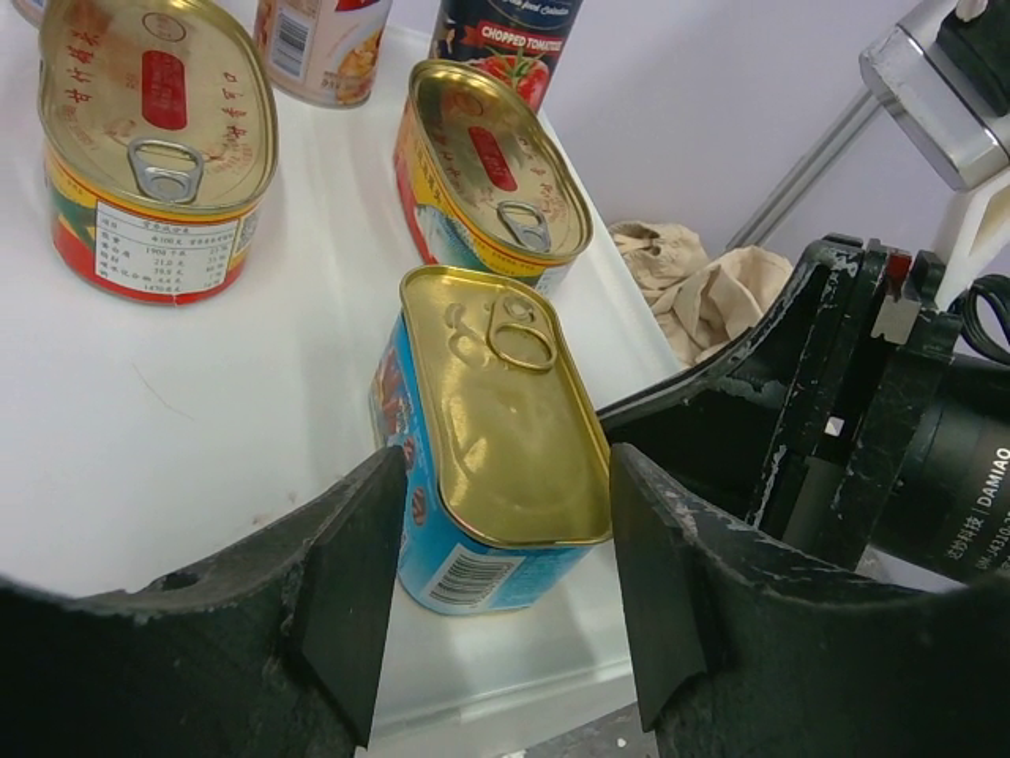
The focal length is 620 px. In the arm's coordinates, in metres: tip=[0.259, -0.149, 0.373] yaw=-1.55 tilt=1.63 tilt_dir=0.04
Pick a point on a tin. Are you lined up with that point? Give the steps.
Tin: at (478, 394)
Where the gripper would land, going straight down: (495, 470)
Error right in the image ≈ -0.006 m
Error up in the image ≈ 0.023 m
Image right, in the arm's axes = (cos(yaw), sin(yaw)) = (cos(-1.55), sin(-1.55)) = (0.021, -1.000)
Image up, in the arm's axes = (-sin(yaw), cos(yaw)) = (1.000, 0.021)
Move = error right × image right + error up × image up = -0.006 × (0.021, -1.000) + 0.023 × (1.000, 0.021) = (0.023, 0.006) m
New position = tip + move = (0.259, -0.149) + (0.023, 0.006) = (0.282, -0.143) m
Distance to move = √(0.023² + 0.006²) = 0.024 m
Lined up (within 0.02 m)? 0.024 ≥ 0.02, so no
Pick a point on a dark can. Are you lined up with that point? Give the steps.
Dark can: at (513, 40)
Where the gripper would land, going straight down: (495, 470)
Error right in the image ≈ -0.001 m
Error up in the image ≈ 0.260 m
Image right, in the arm's axes = (cos(yaw), sin(yaw)) = (cos(-1.55), sin(-1.55)) = (0.021, -1.000)
Image up, in the arm's axes = (-sin(yaw), cos(yaw)) = (1.000, 0.021)
Move = error right × image right + error up × image up = -0.001 × (0.021, -1.000) + 0.260 × (1.000, 0.021) = (0.260, 0.006) m
New position = tip + move = (0.259, -0.149) + (0.260, 0.006) = (0.519, -0.143) m
Distance to move = √(0.260² + 0.006²) = 0.260 m
Lined up (within 0.02 m)? 0.260 ≥ 0.02, so no
